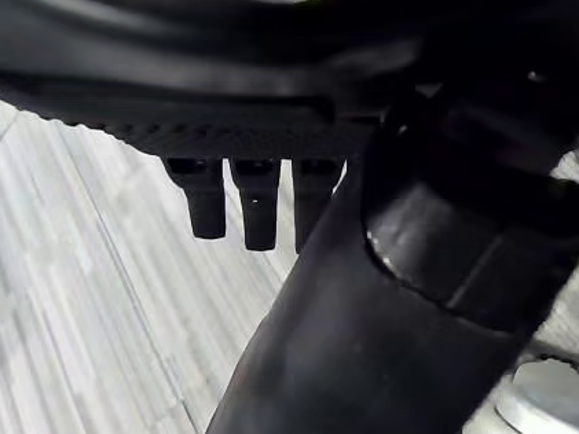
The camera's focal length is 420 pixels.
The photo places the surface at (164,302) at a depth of 90.4 cm.
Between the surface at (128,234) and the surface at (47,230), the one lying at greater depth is the surface at (47,230).
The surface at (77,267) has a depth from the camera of 105.3 cm.
